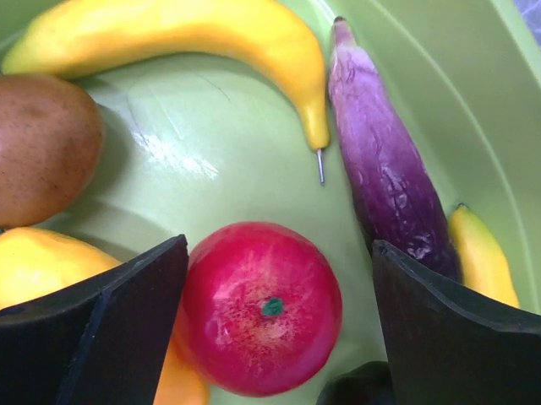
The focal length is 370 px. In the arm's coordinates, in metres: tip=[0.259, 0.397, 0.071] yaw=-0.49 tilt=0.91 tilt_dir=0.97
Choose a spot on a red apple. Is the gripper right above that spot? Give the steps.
Red apple: pixel (259, 326)
Where the gripper would land: (277, 246)
Error right in the picture ≈ -0.008 m
Error up in the picture ≈ -0.027 m
Picture right, in the arm's axes = (cos(yaw), sin(yaw)) = (cos(-0.49), sin(-0.49)) = (0.882, -0.471)
Picture up, in the arm's axes = (-sin(yaw), cos(yaw)) = (0.471, 0.882)
Move = error right × picture right + error up × picture up = -0.008 × (0.882, -0.471) + (-0.027) × (0.471, 0.882) = (-0.020, -0.020) m
Target = tip + move = (0.259, 0.397) + (-0.020, -0.020) = (0.239, 0.377) m
Distance to move = √((-0.020)² + (-0.020)²) = 0.028 m
Lined up (within 0.02 m)? 0.028 ≥ 0.02, so no
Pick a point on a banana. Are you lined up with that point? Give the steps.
Banana: pixel (485, 265)
Where the gripper would land: (277, 246)
Error right in the picture ≈ 0.114 m
Error up in the picture ≈ -0.015 m
Picture right, in the arm's axes = (cos(yaw), sin(yaw)) = (cos(-0.49), sin(-0.49)) = (0.882, -0.471)
Picture up, in the arm's axes = (-sin(yaw), cos(yaw)) = (0.471, 0.882)
Move = error right × picture right + error up × picture up = 0.114 × (0.882, -0.471) + (-0.015) × (0.471, 0.882) = (0.093, -0.067) m
Target = tip + move = (0.259, 0.397) + (0.093, -0.067) = (0.352, 0.330) m
Distance to move = √(0.093² + (-0.067)²) = 0.115 m
Lined up (within 0.02 m)? 0.115 ≥ 0.02, so no
